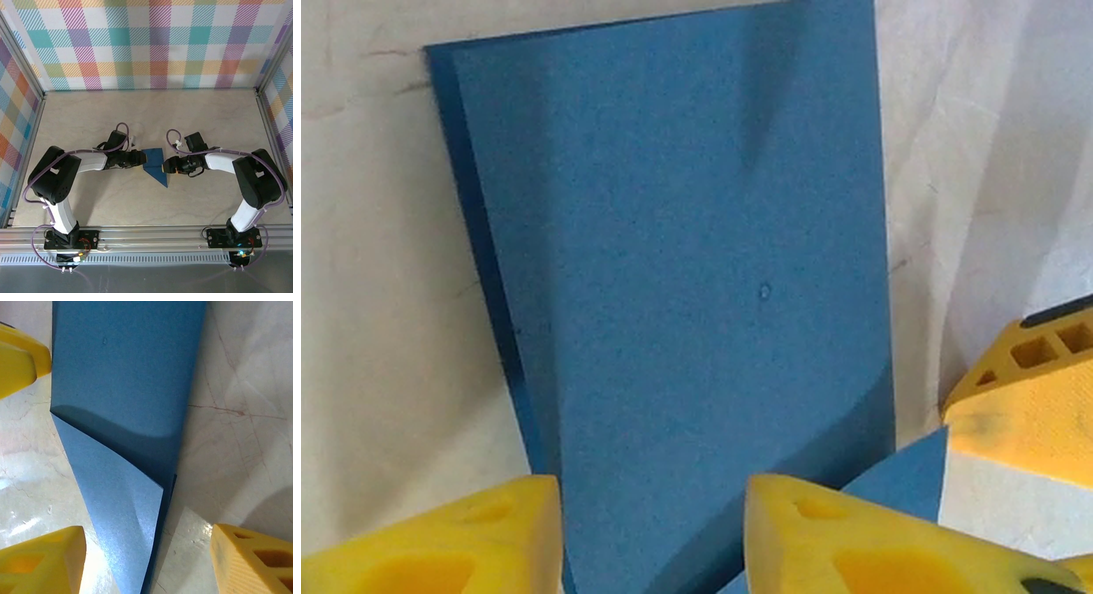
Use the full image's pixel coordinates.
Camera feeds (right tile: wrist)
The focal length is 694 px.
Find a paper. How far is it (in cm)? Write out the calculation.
Pixel: (691, 303)
Edge pixels: (647, 19), (721, 586)
Size in pixels = √((721 − 647)² + (586 − 19)²) = 572 px
Actual size ≈ 9.6 cm
Depth = focal length × actual size ÷ size in pixels = 694 × 9.6 ÷ 572 = 11.6 cm
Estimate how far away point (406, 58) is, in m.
0.086
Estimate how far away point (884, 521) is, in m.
0.075
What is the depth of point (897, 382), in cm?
17.4
